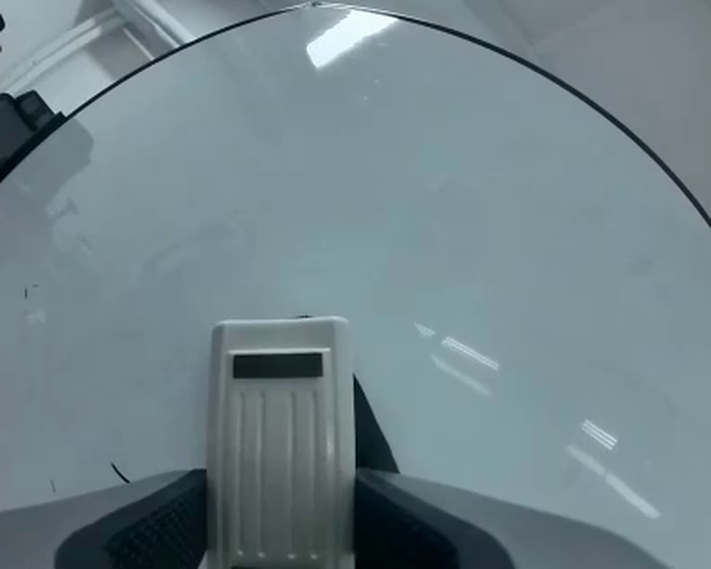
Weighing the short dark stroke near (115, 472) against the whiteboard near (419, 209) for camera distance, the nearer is the short dark stroke.
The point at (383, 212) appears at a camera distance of 17.5 centimeters.
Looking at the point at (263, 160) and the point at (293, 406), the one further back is the point at (263, 160).
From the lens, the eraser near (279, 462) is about 7.4 centimeters away.
